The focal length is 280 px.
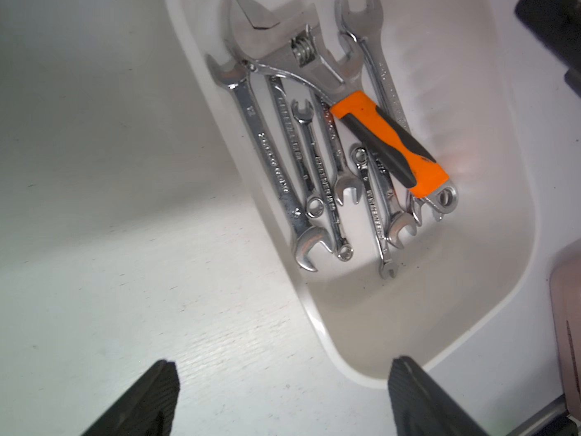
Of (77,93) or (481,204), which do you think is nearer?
(77,93)

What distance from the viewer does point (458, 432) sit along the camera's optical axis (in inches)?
2.51

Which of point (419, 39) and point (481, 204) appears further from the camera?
point (481, 204)

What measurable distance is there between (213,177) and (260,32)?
0.09 metres

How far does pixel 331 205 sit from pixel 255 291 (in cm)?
7.6

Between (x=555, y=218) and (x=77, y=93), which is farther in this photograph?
(x=555, y=218)

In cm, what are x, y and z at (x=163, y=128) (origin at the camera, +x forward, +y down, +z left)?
(16.6, -5.1, 7.7)

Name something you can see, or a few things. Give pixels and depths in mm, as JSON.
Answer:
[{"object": "table", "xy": [66, 248], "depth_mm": 155}]

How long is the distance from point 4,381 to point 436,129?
0.32m

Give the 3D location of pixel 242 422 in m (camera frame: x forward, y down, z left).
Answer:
(0.196, 0.134, 0.034)

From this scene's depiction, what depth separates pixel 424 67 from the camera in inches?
8.42

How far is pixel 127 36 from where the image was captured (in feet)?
0.51

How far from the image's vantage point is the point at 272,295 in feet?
0.64

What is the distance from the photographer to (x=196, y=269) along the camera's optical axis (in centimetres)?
17.7

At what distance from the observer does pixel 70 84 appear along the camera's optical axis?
0.15 m

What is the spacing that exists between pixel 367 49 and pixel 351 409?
256mm

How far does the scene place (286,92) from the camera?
18.3 centimetres

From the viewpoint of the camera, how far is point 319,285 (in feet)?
0.67
